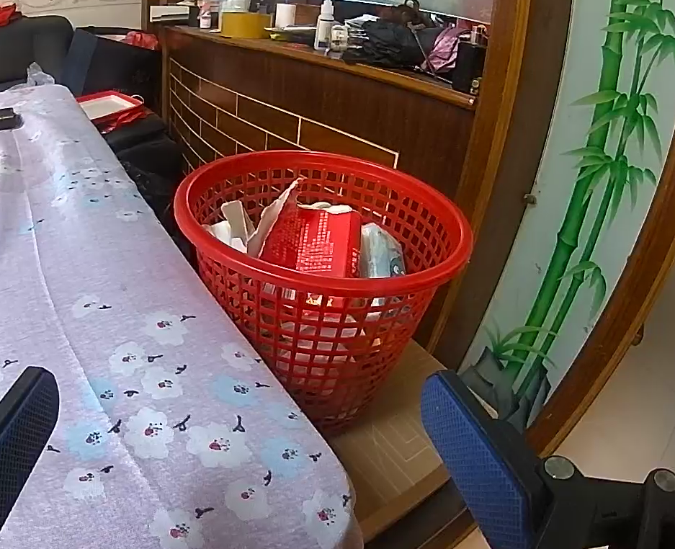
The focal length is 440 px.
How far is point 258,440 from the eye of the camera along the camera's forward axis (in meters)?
0.183

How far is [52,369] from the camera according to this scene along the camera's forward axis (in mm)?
184

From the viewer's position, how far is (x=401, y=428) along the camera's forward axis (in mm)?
372

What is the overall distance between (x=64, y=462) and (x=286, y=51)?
71.8 centimetres

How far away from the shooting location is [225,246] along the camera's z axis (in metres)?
0.235

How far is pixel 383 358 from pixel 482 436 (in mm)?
225

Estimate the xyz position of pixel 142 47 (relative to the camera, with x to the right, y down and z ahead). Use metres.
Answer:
(-0.620, -0.760, 1.223)

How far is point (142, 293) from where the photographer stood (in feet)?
0.798

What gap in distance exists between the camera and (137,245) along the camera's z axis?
0.933 ft

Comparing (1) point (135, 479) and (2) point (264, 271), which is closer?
(1) point (135, 479)

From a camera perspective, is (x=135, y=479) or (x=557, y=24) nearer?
(x=135, y=479)

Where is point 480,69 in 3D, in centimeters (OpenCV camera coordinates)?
(19.8, -25.7, 51.1)

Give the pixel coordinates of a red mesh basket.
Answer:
[323,284]

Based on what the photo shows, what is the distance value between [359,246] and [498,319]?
20.68 inches

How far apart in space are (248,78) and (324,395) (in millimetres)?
702

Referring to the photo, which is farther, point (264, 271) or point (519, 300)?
point (519, 300)

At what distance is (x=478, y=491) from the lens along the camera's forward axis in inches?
3.30

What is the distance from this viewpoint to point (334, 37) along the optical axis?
0.592 m
